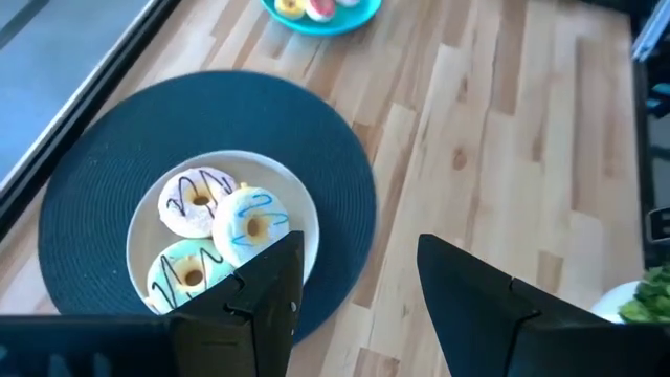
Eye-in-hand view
### Guess how far the surface at (507, 129) is from the lens. In inches, please. Just the number.
19.6

### For the surface at (356, 352) and the surface at (401, 152), which is farther from the camera?
surface at (401, 152)

### Tell me the distance from the viewpoint to the surface at (642, 243). In inches, please. Just the number.
17.5

### Does the gap between the lens and the surface at (452, 86) exceed 30 in? Reply YES or NO.
NO

### Could you work out the distance between the surface at (384, 61) and the surface at (507, 129) in inches? Just the number.
8.3

### the depth at the surface at (482, 315) in inches? Just the number.
2.7

### What is the direct line distance between the surface at (401, 152) and the surface at (642, 243) in inches? Just the number.
13.3

### How far does the surface at (384, 61) lie from the point of view of this shot in inches? Just the number.
20.7

